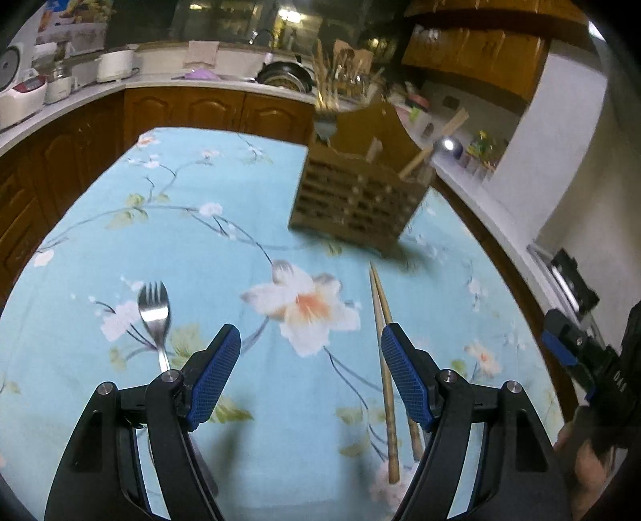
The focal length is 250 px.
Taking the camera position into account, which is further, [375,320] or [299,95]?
[299,95]

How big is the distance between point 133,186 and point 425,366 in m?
0.388

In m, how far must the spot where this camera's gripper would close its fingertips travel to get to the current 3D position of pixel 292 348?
0.077

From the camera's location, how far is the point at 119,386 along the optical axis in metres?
0.125

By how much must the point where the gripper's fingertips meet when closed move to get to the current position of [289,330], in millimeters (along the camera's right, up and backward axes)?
(-16, -23, -78)

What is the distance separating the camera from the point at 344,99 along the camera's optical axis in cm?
133.8

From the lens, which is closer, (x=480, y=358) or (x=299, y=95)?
(x=480, y=358)

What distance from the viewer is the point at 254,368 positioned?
0.176m

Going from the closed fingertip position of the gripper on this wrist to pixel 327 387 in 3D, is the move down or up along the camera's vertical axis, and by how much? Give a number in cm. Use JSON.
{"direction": "down", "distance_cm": 6.5}

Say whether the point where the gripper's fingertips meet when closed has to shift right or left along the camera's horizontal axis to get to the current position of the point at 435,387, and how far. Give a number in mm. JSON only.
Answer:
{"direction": "right", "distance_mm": 43}

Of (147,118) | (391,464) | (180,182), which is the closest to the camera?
(391,464)

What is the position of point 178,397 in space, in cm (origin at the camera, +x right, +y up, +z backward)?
(-4.2, -4.3, -6.3)

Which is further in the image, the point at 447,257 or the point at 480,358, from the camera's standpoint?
the point at 447,257

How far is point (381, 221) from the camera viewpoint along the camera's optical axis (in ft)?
0.954

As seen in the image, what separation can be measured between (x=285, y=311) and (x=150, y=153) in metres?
0.397

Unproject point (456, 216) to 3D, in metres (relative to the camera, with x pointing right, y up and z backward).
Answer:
(0.381, 0.120, -0.548)

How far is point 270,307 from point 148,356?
11.6 cm

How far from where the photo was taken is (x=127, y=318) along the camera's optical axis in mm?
164

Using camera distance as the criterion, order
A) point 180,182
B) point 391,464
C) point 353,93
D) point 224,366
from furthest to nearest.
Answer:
point 353,93
point 180,182
point 391,464
point 224,366

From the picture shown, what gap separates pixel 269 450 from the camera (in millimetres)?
133

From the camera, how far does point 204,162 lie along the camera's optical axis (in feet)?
1.237

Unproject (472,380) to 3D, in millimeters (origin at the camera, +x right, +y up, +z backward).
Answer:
(188, -134, -214)

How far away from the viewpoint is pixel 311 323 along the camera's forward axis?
0.220 m

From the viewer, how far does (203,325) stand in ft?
0.612

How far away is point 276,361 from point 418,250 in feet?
0.934

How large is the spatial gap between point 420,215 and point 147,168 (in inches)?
20.39

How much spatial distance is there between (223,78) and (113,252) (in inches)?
62.58
